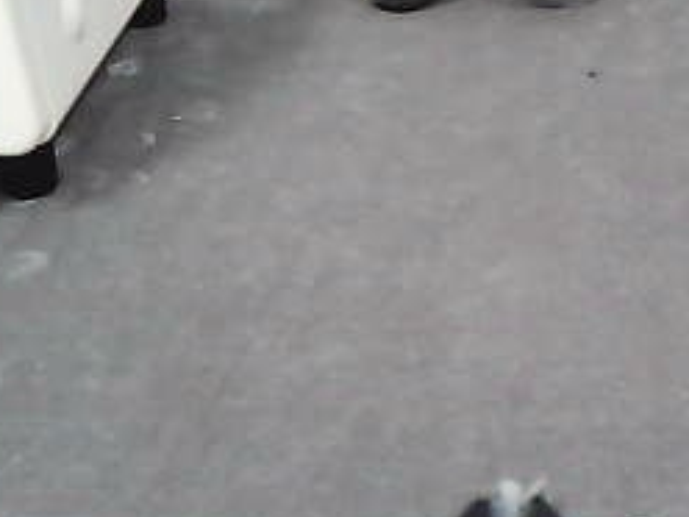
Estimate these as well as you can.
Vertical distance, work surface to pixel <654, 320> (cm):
0.0
